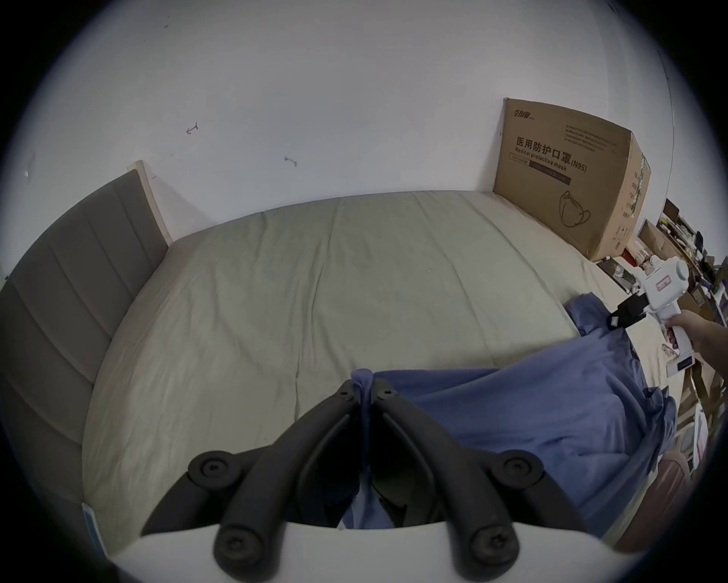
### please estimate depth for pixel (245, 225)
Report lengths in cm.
63.3 cm

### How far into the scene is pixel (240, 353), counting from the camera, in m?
0.285 m

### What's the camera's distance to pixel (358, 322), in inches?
12.8 in

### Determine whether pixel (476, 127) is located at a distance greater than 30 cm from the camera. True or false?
True

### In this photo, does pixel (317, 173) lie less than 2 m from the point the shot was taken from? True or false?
True

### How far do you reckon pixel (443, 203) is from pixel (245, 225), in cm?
68.8 cm

